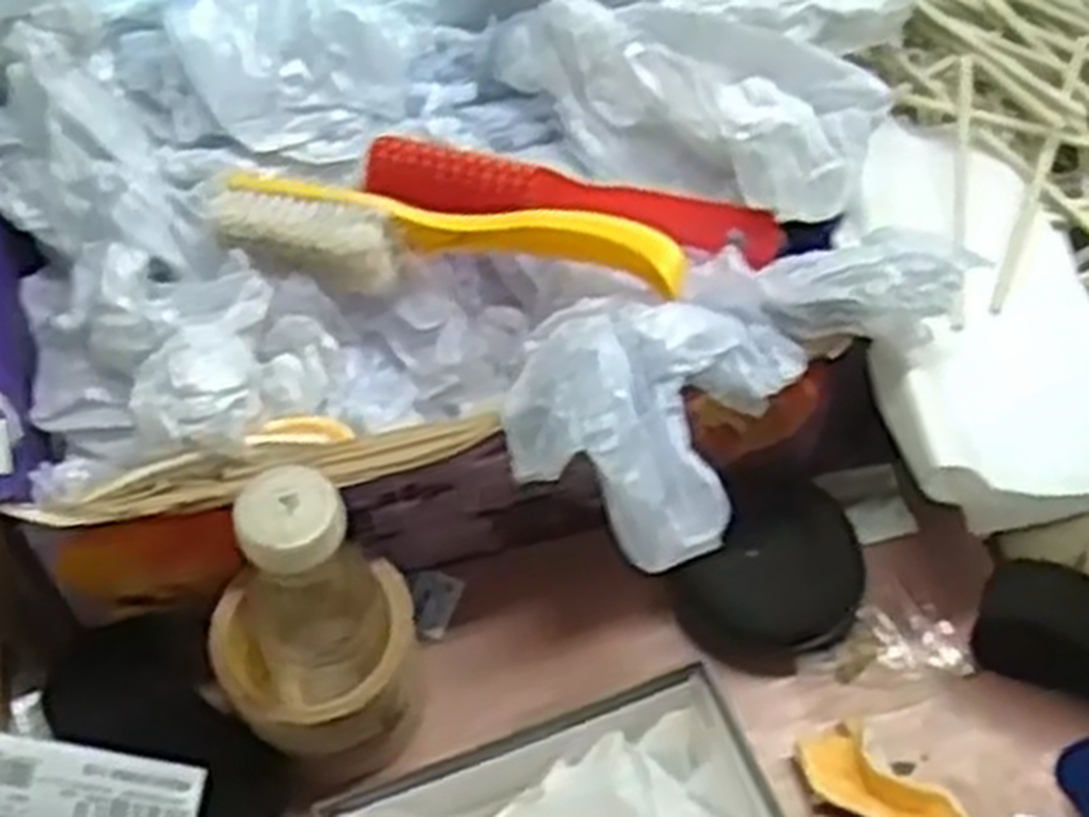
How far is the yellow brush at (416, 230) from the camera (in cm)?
62.7
